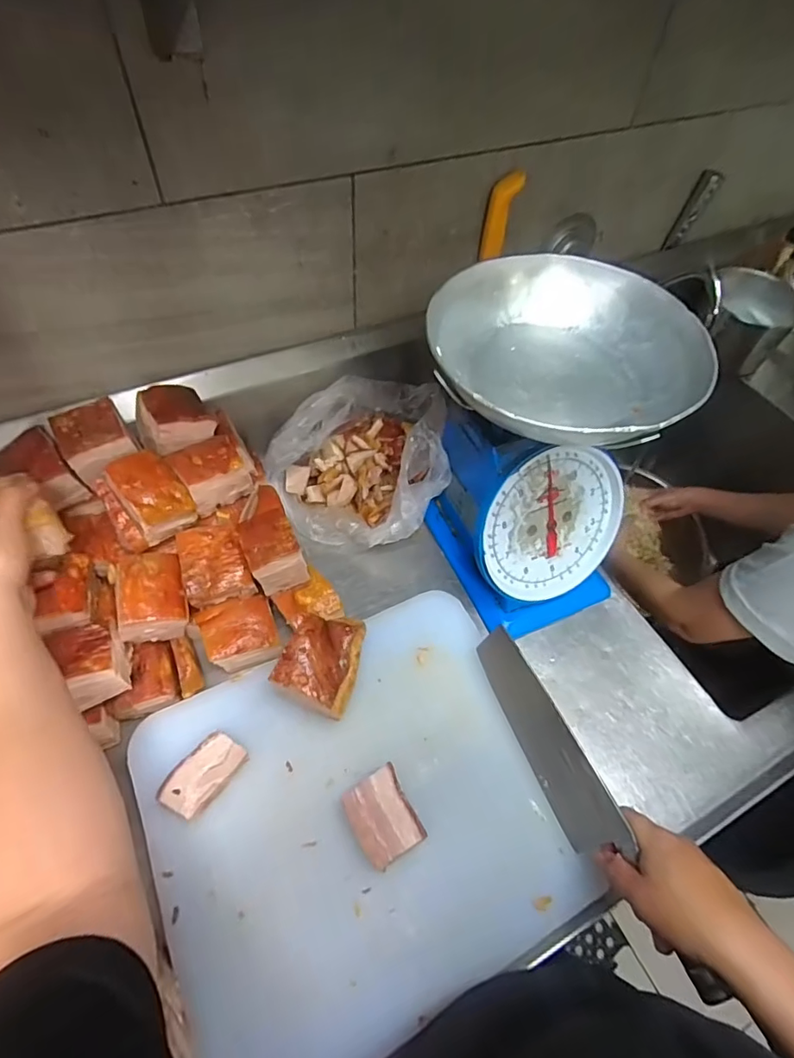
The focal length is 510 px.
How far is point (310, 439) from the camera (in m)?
0.634
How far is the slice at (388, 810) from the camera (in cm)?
49.1
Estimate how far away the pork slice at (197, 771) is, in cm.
49.9
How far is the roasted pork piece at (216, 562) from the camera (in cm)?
58.0
